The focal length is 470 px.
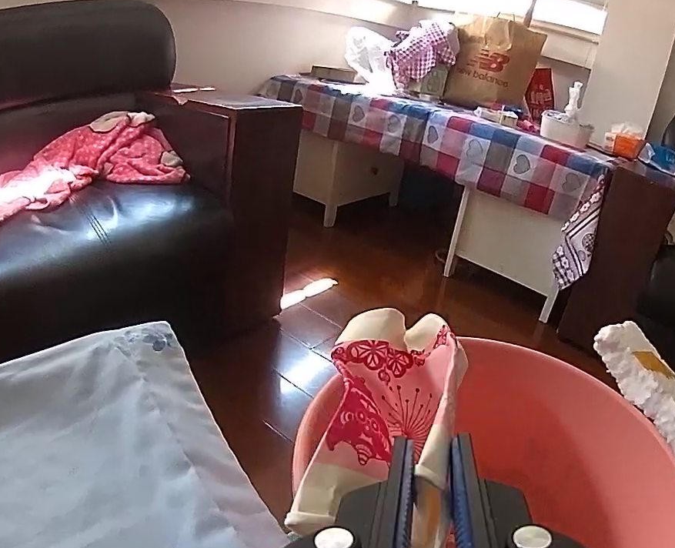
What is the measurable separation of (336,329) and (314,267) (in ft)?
1.133

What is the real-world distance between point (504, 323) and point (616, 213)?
1.515ft

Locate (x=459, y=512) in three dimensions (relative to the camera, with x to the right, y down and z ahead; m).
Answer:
(0.023, 0.047, 0.083)

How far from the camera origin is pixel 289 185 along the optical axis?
3.432ft

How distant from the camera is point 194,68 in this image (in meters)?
1.491

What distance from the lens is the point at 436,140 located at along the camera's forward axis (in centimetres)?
138.9

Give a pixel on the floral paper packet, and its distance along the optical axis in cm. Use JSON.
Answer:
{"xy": [392, 402], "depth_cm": 14.2}

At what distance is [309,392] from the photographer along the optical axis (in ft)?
3.272

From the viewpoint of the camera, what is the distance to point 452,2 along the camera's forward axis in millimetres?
1930

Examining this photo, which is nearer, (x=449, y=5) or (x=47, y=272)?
(x=47, y=272)

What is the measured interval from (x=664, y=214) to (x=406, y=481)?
1189 mm

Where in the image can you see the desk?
[15,502]

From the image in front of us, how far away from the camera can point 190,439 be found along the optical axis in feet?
0.812

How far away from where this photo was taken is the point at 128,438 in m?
0.244

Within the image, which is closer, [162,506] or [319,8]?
[162,506]

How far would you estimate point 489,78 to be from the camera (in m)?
1.552

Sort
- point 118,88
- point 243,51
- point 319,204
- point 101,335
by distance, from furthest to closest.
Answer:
1. point 319,204
2. point 243,51
3. point 118,88
4. point 101,335

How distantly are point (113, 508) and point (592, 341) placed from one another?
1286 millimetres

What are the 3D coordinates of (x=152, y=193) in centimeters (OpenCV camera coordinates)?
(-39.4, -17.4, 94.3)
